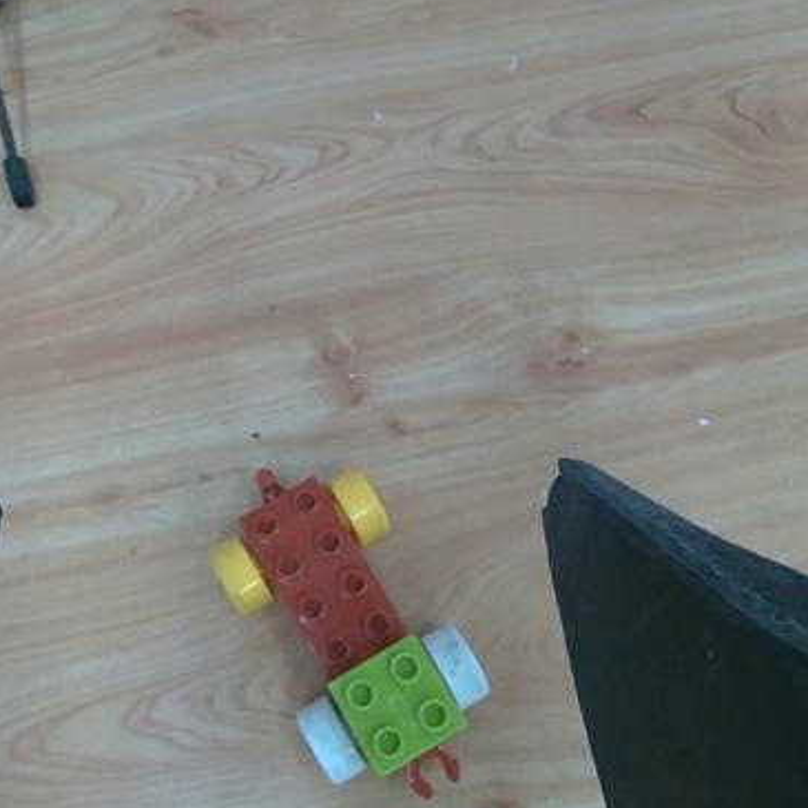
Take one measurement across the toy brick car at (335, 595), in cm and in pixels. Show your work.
True size: about 10.9 cm
Edge pixels: (267, 469), (424, 760)
Size in the image = sqrt((424 - 267)^2 + (760 - 469)^2) = 331 px
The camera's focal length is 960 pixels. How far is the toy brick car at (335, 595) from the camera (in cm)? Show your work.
Distance = focal length * true size / size in the image = 960 * 10.9 / 331 = 31.6 cm
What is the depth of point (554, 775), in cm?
32.5
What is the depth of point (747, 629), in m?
0.087
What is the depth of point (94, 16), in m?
0.445
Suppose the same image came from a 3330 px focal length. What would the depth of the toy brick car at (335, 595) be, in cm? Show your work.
Distance = focal length * true size / size in the image = 3330 * 10.9 / 331 = 109.7 cm
